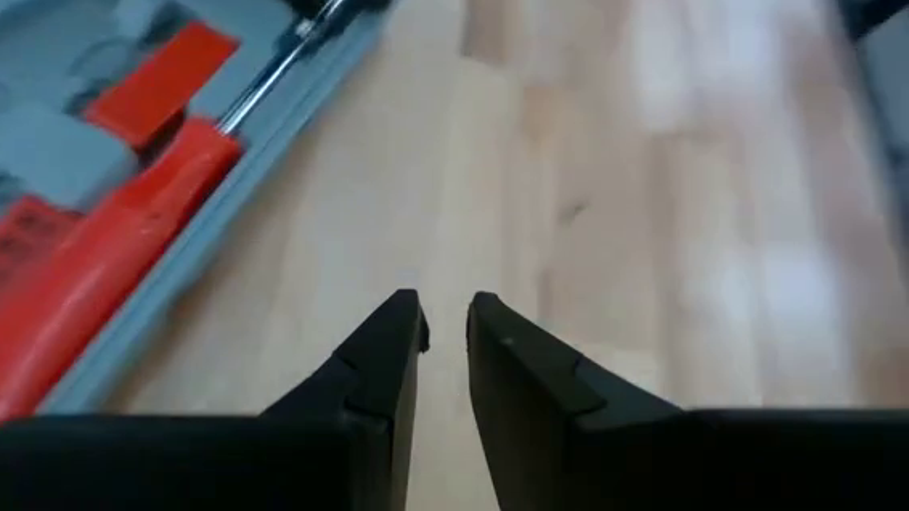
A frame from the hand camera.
depth from camera for the case at (60, 174)
135 mm.
What move in the plane at right angles to the fingers makes the tool tip face the case at (60, 174) head-on?
Left 99 mm, up 22 mm.
